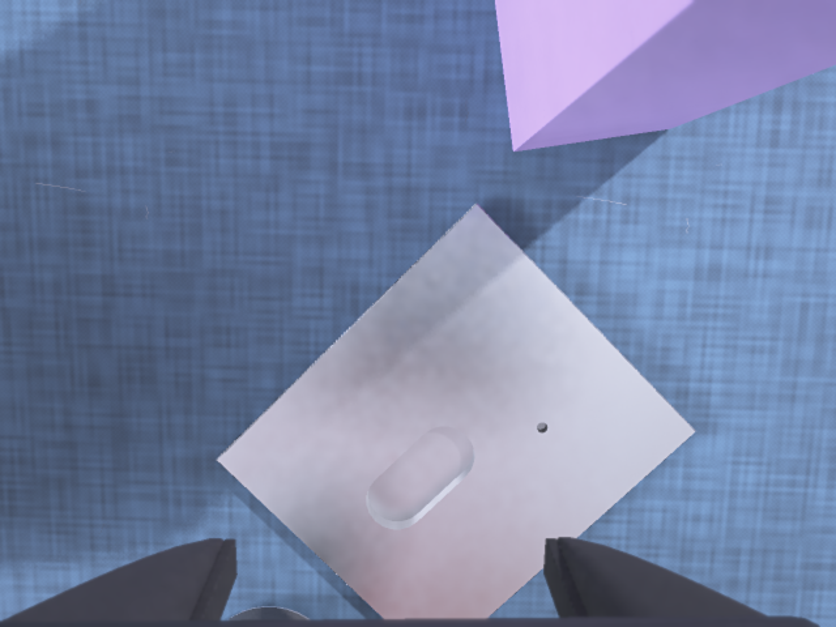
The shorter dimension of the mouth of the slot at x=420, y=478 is 2.3 centimeters.
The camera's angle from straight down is 8°.
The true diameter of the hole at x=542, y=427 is 0.4 centimeters.
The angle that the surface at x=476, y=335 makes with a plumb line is 90°.
